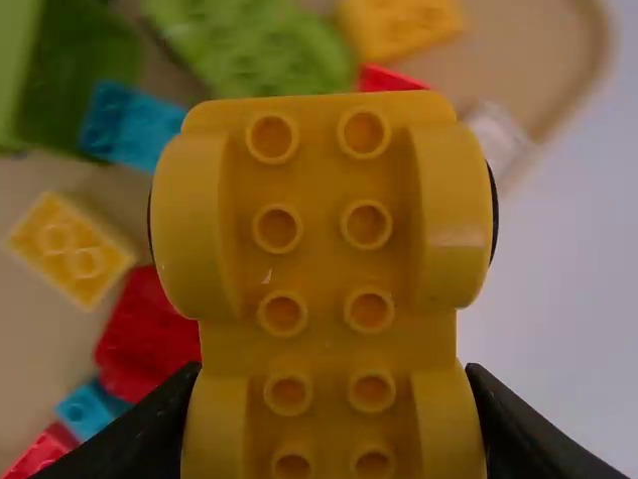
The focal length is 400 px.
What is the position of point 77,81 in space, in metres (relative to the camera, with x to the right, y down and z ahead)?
(-0.107, -0.070, 0.175)

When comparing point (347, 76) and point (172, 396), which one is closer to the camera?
point (172, 396)

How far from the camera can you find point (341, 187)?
0.249 ft

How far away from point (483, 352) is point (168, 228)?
0.650 feet

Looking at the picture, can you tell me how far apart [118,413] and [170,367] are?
0.035 meters

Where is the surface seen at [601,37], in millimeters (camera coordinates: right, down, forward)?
(151, -108, 207)

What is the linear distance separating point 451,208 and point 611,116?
21.0 cm

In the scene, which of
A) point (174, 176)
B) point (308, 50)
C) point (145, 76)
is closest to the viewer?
point (174, 176)

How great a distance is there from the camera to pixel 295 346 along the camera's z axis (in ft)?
0.259

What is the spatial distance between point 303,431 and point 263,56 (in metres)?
0.157

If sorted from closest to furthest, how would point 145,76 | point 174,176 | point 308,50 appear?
point 174,176, point 308,50, point 145,76

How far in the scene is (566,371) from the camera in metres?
0.216

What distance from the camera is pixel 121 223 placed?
0.200 m

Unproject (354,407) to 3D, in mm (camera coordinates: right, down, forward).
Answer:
(7, 33, 77)

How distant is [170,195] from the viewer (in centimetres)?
6.6

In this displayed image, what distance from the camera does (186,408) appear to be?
0.258 ft

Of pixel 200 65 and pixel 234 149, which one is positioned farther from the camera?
pixel 200 65

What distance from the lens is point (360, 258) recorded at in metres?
0.077

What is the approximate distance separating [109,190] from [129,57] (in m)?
0.065

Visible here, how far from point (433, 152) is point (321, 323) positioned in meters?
0.039

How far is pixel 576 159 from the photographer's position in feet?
0.695

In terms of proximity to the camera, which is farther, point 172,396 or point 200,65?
point 200,65

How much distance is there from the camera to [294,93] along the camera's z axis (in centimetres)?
17.8
